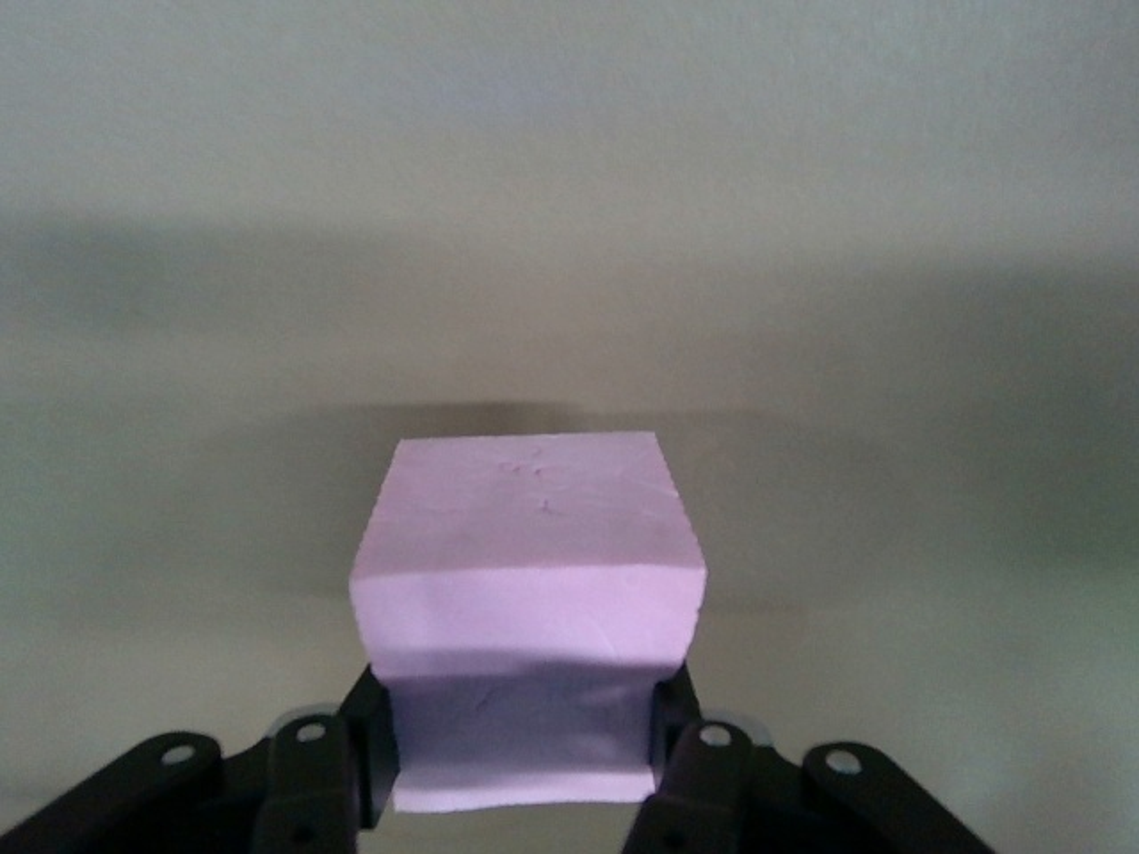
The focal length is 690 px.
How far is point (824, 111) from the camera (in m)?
0.187
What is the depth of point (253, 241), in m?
0.201
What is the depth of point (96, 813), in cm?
9.2
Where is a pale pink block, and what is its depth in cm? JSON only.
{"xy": [527, 586], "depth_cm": 11.8}
